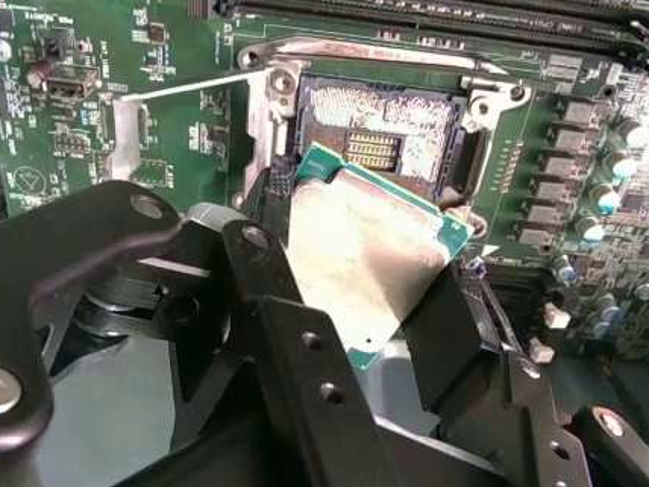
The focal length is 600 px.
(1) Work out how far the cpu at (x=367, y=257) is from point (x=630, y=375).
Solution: 19.8 centimetres
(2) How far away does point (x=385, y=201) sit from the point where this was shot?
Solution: 14.1 centimetres
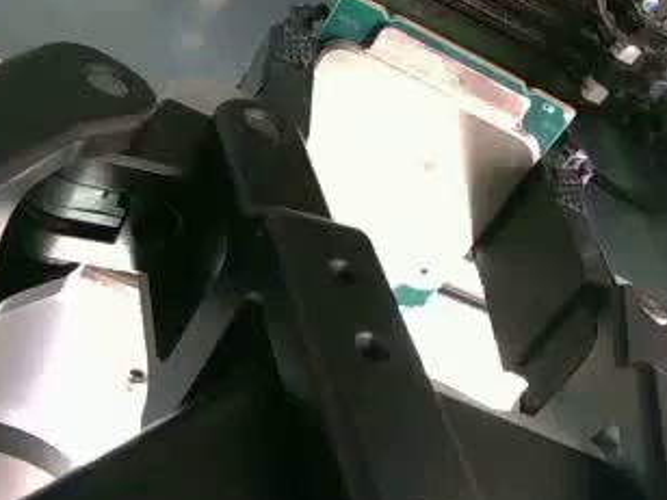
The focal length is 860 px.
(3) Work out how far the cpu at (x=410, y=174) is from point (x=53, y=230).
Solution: 6.5 centimetres
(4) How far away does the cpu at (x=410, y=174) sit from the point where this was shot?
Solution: 15.2 centimetres
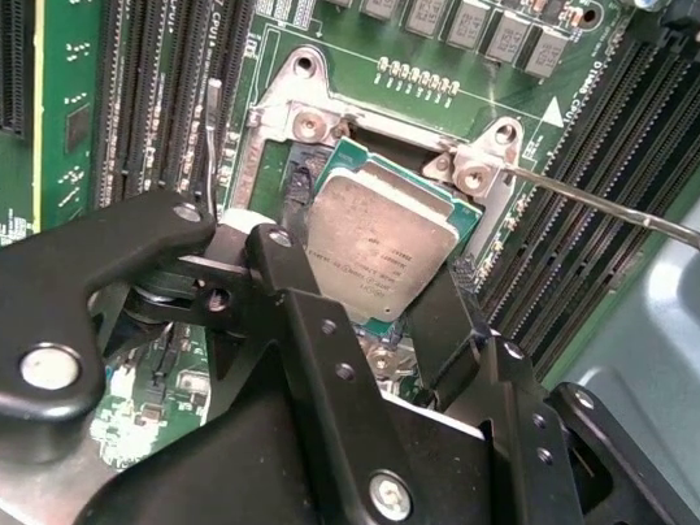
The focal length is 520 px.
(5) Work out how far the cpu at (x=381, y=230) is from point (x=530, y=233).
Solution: 4.5 centimetres
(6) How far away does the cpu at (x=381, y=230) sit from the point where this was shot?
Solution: 14.2 centimetres
